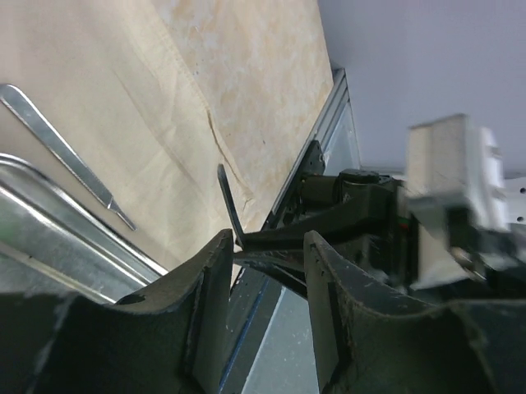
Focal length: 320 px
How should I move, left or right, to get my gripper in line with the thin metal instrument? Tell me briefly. Left!
